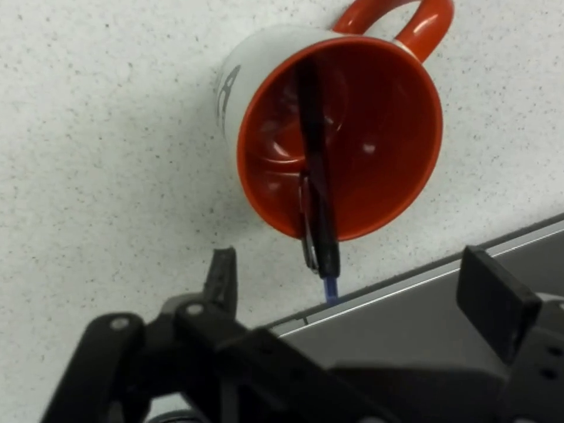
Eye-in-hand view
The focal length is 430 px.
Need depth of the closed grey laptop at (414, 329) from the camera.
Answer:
335 mm
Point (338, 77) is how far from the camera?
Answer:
240 mm
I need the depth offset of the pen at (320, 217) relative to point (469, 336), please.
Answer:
-172 mm
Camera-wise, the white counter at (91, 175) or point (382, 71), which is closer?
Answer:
Point (382, 71)
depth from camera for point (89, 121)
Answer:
236 mm
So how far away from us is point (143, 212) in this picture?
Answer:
266 mm
